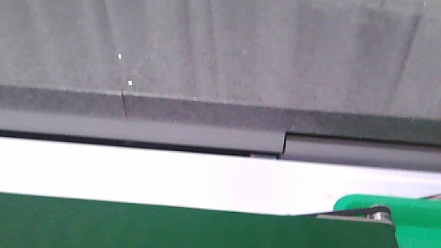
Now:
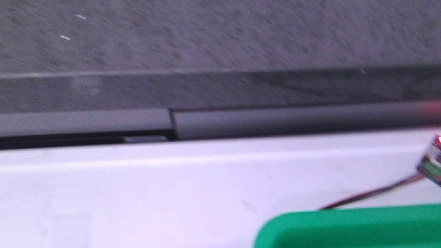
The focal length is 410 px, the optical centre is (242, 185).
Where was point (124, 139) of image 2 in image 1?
[249, 155]
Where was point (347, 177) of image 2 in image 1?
[398, 190]
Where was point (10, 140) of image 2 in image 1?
[184, 144]
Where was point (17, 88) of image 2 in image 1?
[208, 105]
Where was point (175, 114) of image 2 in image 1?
[286, 141]
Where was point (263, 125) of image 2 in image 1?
[341, 156]
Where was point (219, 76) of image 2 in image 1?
[321, 111]
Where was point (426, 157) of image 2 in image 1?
out of view
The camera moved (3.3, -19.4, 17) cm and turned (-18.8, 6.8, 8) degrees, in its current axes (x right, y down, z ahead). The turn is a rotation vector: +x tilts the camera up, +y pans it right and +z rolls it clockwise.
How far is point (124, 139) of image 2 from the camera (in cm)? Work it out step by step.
In image 1: (249, 155)
Lens distortion: small
Corrected for the turn = (249, 155) rotated by (18.8, -6.8, -8) degrees = (184, 14)
Parallax in y = 14 - 139 = -125 px
Pixels from centre = 14 - 185 = -171 px
Depth = (focal length * move down - pixels from centre * move ahead) / parallax = (410 * (-19.4) - (-171) * 17) / (-125) = (-7954 - (-2907)) / (-125) = -5047 / (-125) = 40.4 cm
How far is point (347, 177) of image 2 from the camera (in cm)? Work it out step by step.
In image 1: (398, 190)
Lens distortion: small
Corrected for the turn = (398, 190) rotated by (18.8, -6.8, -8) degrees = (341, 34)
Parallax in y = 34 - 177 = -143 px
Pixels from centre = 34 - 185 = -151 px
Depth = (focal length * move down - pixels from centre * move ahead) / parallax = (410 * (-19.4) - (-151) * 17) / (-143) = (-7954 - (-2567)) / (-143) = -5387 / (-143) = 37.7 cm
